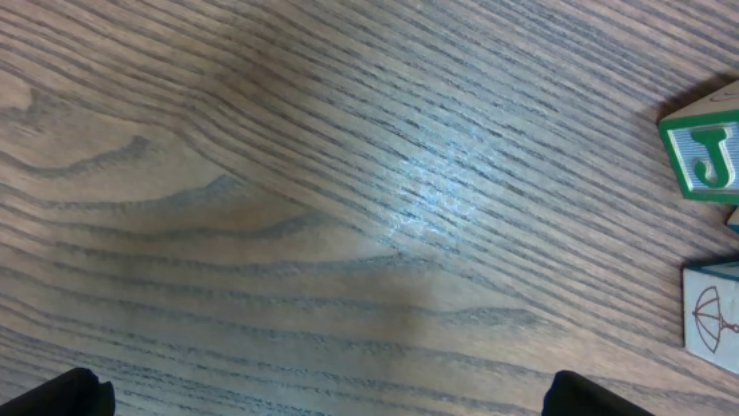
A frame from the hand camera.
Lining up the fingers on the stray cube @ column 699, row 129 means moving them 4.5 inches to the right and 1.8 inches up.
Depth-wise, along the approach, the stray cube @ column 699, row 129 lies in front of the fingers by 2.3 inches.
